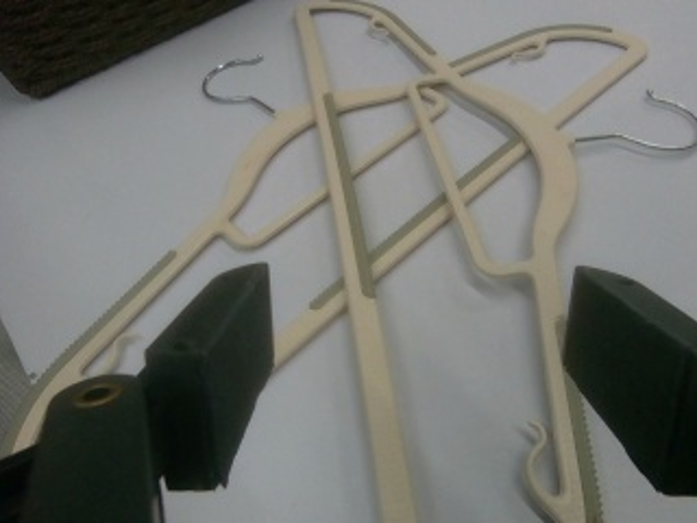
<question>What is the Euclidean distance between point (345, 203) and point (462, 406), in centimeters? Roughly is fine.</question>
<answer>11 centimeters</answer>
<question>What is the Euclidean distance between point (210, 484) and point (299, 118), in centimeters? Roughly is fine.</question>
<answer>25 centimeters</answer>
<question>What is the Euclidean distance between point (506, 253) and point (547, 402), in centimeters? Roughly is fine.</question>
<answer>7 centimeters</answer>
